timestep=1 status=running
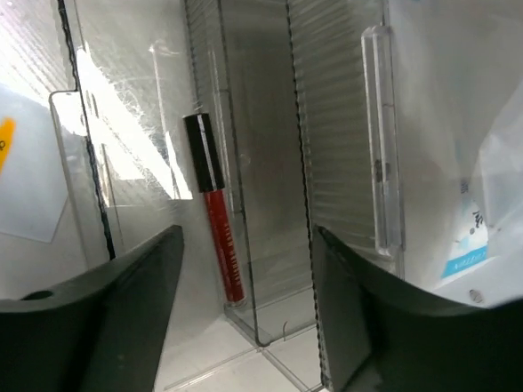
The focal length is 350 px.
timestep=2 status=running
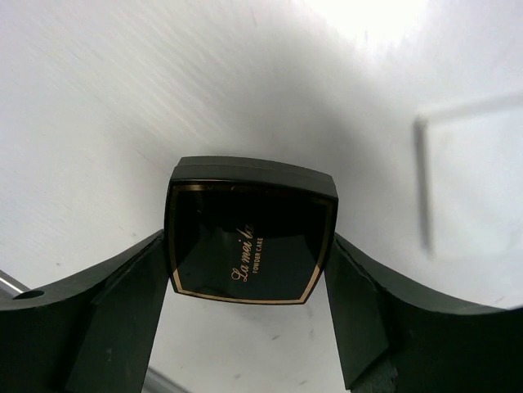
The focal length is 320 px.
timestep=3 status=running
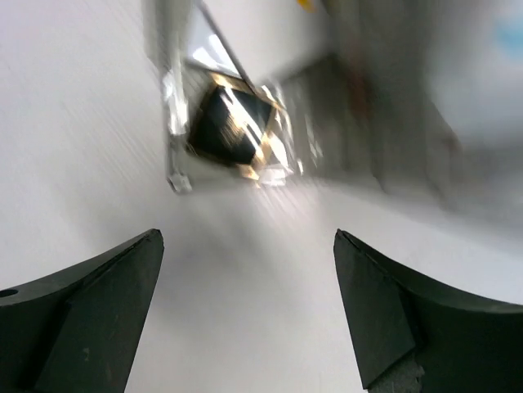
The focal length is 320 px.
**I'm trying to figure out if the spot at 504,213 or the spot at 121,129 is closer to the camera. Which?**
The spot at 121,129

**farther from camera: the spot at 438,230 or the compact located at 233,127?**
The spot at 438,230

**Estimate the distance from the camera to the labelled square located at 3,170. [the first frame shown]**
Approx. 18.3cm

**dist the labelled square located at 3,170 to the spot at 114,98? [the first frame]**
Approx. 7.2cm

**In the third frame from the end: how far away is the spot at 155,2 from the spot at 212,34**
Approx. 4.1cm

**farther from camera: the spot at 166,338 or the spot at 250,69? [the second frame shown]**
The spot at 166,338

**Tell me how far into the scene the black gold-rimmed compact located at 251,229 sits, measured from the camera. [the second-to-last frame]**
Approx. 12.2cm

